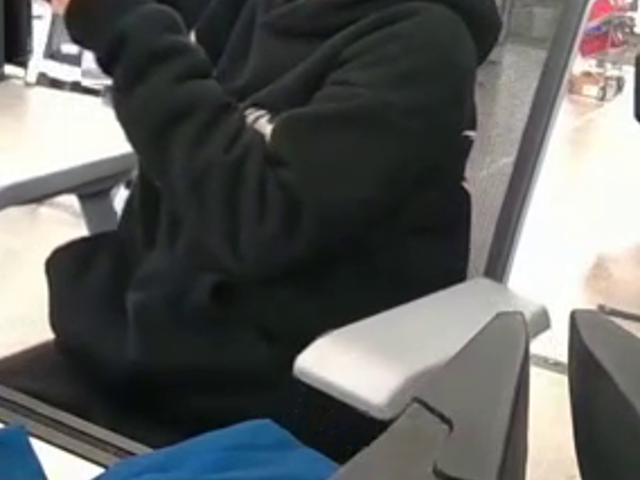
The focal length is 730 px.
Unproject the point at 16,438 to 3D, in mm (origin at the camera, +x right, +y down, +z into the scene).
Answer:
(-120, 80, 334)

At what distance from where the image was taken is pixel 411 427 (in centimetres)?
7.0

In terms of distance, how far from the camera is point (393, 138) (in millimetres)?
505

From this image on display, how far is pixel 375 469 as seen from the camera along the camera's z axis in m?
0.062

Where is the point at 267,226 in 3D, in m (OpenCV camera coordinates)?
(-0.032, -0.009, 0.510)

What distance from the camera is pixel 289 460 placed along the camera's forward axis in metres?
0.312

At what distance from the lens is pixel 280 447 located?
0.320 meters

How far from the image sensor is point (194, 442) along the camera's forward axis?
32.6cm

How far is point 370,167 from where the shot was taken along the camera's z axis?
505mm

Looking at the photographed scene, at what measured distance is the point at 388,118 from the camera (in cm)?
50.3

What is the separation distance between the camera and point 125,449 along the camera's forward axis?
37.1 centimetres
